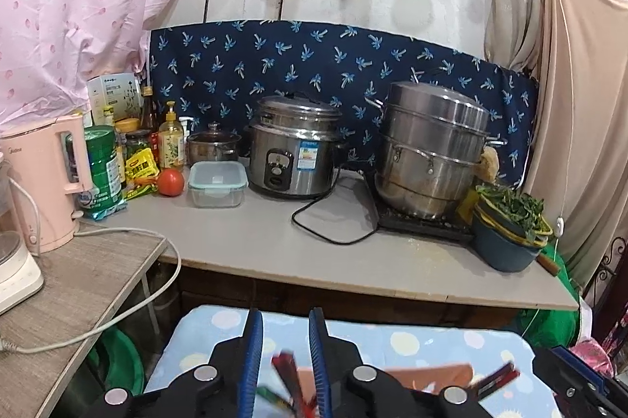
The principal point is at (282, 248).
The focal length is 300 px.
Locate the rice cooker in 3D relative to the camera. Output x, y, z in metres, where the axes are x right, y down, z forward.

[0.021, -0.259, 0.701]

